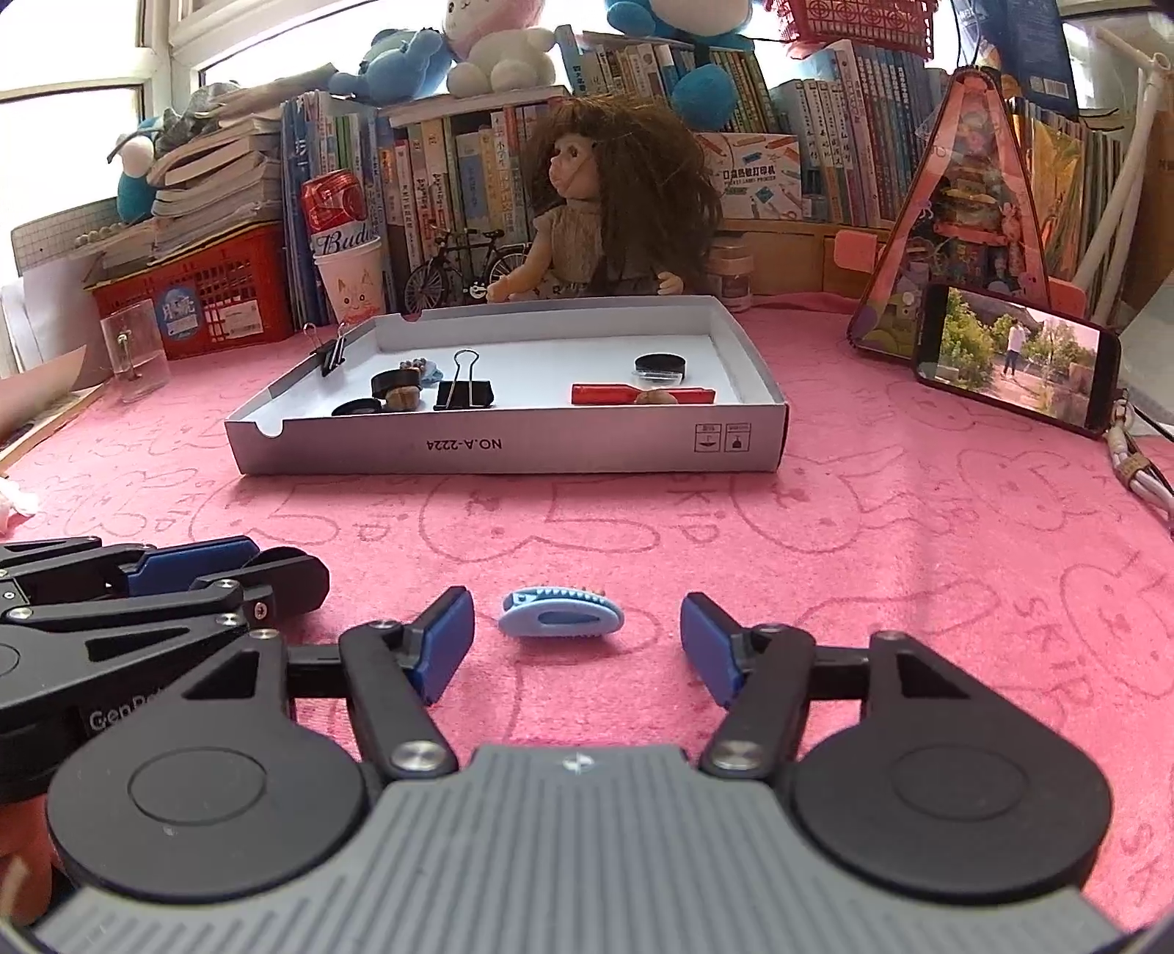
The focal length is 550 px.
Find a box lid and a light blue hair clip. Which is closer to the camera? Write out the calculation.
Box lid: pixel (513, 448), depth ≈ 25.6 cm
Light blue hair clip: pixel (561, 623), depth ≈ 16.8 cm
Depths: 16.8 < 25.6
Answer: light blue hair clip
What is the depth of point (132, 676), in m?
0.075
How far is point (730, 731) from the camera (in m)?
0.060
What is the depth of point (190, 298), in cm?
57.7
